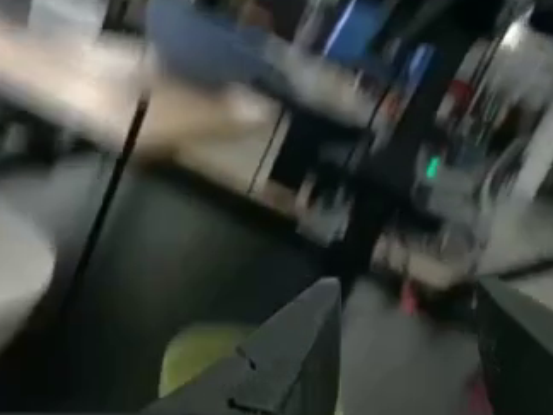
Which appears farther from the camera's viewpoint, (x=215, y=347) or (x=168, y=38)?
(x=168, y=38)

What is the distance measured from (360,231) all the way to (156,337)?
0.368 meters

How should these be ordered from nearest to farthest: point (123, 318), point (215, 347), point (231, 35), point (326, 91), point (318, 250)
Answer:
point (215, 347) < point (123, 318) < point (231, 35) < point (318, 250) < point (326, 91)

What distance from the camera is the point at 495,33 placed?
0.365m

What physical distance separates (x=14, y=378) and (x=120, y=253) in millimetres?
195

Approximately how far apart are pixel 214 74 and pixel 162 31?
0.223 ft

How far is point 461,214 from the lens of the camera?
113.0 cm

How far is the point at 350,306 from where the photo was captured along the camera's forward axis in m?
0.634

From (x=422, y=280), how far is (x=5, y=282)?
1.819ft

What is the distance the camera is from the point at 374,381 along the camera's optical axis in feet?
1.651

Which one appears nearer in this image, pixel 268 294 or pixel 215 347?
pixel 215 347

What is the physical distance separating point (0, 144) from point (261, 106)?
293 mm

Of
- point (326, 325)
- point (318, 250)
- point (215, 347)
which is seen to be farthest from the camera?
point (318, 250)

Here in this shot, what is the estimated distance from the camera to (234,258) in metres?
0.632

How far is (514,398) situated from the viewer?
0.266 feet

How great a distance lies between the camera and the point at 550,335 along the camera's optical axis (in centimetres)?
7.4

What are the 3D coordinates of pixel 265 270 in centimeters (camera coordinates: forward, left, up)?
(63.3, 1.0, -7.1)

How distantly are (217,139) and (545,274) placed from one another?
0.470 meters

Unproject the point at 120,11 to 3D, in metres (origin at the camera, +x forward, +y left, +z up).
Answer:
(4.147, 1.097, 1.407)

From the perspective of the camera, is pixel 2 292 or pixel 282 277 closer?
pixel 2 292

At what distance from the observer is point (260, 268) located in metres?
0.631

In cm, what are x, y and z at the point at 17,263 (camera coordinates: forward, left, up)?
(35.3, 15.1, -3.3)

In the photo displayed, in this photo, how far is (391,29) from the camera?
363 mm
